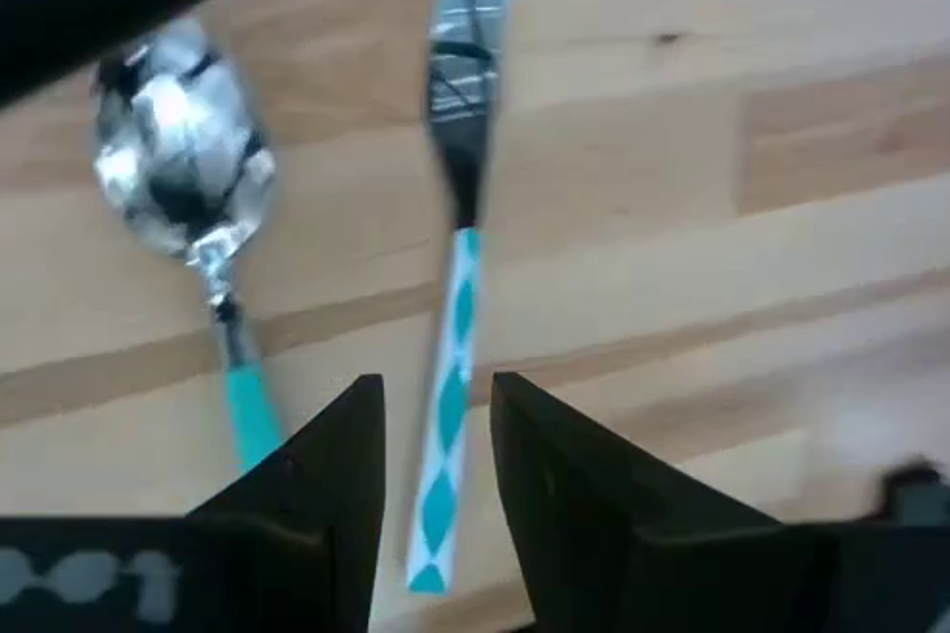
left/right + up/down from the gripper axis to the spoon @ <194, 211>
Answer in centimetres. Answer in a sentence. The alignment correction needed for the spoon @ <194, 211> in the gripper's frame is 5.9 cm to the left and 2.2 cm up.
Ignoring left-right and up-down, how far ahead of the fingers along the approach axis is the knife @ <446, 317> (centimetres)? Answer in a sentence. Along where the gripper points, the separation between its tips and the knife @ <446, 317> is 7.4 cm.
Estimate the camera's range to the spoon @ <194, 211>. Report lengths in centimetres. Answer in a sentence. The photo places the spoon @ <194, 211> at a depth of 15.4 cm.
